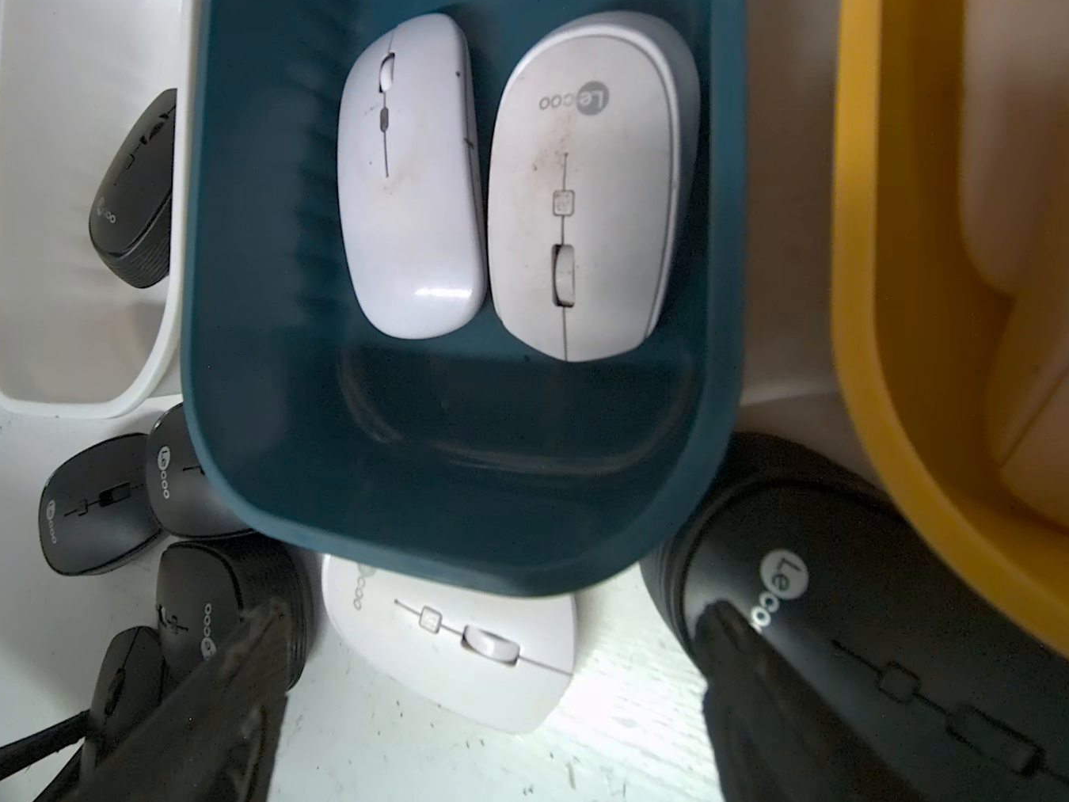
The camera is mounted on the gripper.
grip width for the stray mouse @ 597,125 = 5.9cm
the stray mouse @ 597,125 distance from lens = 14.4cm
range to the black mouse @ 100,527 = 26.3cm
longest side of the white mouse @ 407,155 = 10.7cm
